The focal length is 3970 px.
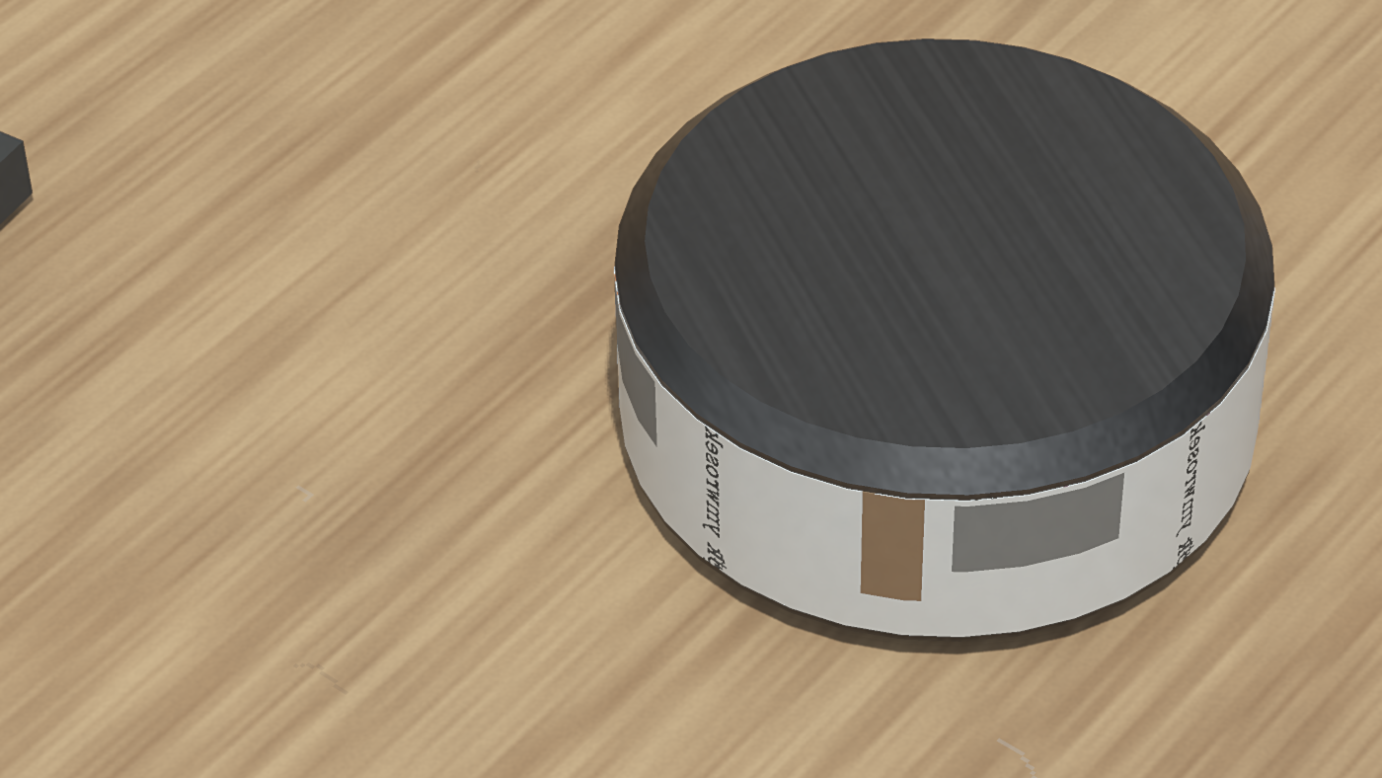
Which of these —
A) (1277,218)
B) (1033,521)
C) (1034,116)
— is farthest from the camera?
(1277,218)

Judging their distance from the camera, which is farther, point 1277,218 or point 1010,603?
point 1277,218

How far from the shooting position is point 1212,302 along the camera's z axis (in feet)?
1.639

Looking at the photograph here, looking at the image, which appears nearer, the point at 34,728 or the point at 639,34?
the point at 34,728

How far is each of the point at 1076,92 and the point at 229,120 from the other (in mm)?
130

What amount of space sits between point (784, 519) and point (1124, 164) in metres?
0.069

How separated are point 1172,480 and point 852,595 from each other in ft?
0.139

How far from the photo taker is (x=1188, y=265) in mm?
504

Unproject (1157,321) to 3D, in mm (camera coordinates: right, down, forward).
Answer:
(58, -8, 497)

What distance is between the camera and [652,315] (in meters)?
0.501

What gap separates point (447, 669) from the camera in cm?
50.5

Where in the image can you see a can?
(942, 338)

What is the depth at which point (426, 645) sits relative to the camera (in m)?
0.508

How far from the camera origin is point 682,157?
1.707ft

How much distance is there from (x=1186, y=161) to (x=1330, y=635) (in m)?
0.065

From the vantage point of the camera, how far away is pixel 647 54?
1.932 ft

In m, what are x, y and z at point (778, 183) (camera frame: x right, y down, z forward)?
(0.011, -0.027, 0.517)

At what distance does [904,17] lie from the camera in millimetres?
594
